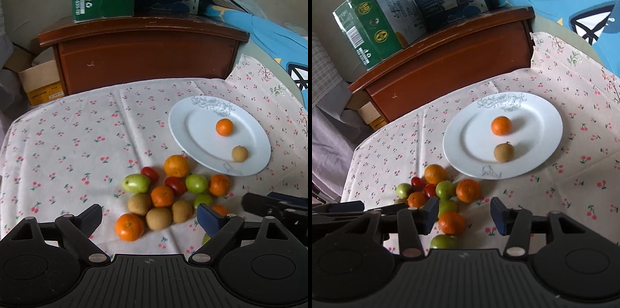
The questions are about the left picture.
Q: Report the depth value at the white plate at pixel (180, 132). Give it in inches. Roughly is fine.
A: 11 in.
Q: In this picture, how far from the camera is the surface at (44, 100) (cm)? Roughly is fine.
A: 46 cm.
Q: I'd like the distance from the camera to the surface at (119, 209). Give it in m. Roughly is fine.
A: 0.21 m.
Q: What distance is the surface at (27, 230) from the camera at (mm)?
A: 71 mm.
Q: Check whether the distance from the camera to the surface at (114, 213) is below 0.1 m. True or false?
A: False.
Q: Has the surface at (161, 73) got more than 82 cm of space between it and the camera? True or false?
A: False.
